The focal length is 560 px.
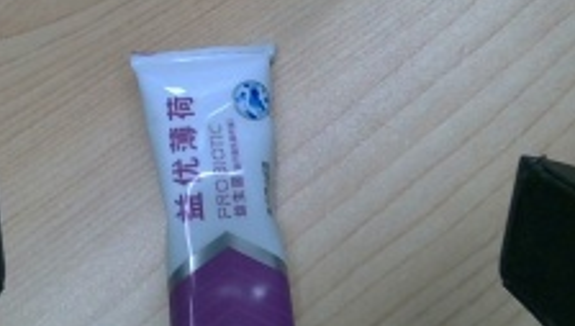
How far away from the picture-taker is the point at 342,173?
0.18 m

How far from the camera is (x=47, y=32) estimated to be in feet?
0.62

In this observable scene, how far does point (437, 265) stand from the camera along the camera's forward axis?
0.17m

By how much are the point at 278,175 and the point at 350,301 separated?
0.04 m

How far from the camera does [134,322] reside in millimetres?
170

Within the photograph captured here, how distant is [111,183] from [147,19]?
5.9cm

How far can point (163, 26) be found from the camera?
18.9 cm

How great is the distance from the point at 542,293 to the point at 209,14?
0.14 meters

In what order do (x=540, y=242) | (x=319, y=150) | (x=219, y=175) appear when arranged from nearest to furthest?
(x=540, y=242) → (x=219, y=175) → (x=319, y=150)

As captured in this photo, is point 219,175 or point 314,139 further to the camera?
point 314,139

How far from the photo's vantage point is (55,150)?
0.18 meters

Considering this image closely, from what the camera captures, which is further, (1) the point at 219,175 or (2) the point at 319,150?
(2) the point at 319,150

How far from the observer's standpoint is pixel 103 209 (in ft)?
0.58

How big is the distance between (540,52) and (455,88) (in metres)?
0.03

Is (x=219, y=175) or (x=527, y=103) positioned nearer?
(x=219, y=175)

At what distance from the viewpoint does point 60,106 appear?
183 mm

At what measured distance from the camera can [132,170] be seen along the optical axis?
179mm

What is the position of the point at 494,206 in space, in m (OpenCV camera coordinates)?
(0.060, 0.013, 0.178)

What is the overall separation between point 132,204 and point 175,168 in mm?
28

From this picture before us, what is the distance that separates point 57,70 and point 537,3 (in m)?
0.16

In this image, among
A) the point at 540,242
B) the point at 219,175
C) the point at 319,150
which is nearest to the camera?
the point at 540,242

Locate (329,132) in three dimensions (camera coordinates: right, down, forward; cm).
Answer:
(1.3, -1.0, 18.2)

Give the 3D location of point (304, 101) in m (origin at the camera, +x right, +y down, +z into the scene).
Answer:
(0.005, -0.020, 0.184)
